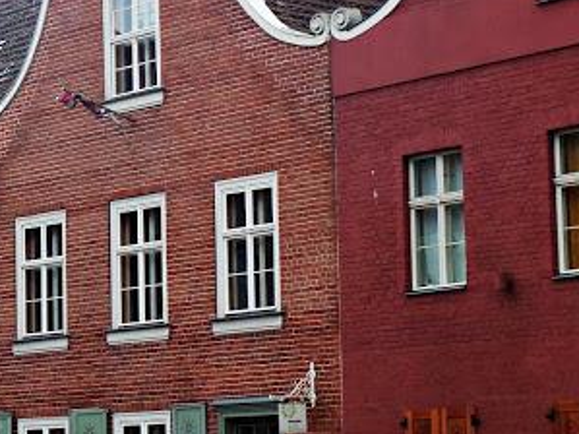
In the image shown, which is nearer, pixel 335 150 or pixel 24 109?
pixel 335 150

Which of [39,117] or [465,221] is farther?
[39,117]

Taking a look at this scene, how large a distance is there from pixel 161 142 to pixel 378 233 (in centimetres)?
455

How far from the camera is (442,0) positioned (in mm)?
25569

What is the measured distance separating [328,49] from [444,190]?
269 centimetres

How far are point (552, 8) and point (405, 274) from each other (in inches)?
150

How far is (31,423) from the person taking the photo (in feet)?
103

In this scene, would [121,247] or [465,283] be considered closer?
[465,283]

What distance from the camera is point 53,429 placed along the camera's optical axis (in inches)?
1225

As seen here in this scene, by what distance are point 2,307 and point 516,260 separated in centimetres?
1030

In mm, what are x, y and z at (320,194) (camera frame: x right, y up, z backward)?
(396, 285, -27060)

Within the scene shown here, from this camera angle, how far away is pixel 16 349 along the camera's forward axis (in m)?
31.8

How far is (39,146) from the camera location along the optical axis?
31.6m

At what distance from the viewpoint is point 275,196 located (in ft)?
90.7

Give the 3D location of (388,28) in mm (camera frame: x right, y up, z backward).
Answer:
(1223, 2340, -26199)

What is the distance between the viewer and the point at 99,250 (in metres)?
30.4

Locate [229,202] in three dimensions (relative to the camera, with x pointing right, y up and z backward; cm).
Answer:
(-81, 20, -2852)

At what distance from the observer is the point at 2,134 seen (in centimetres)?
3235

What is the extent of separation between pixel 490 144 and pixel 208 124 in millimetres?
5206

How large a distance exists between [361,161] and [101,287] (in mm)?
5589

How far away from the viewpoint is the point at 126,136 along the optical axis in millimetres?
30057
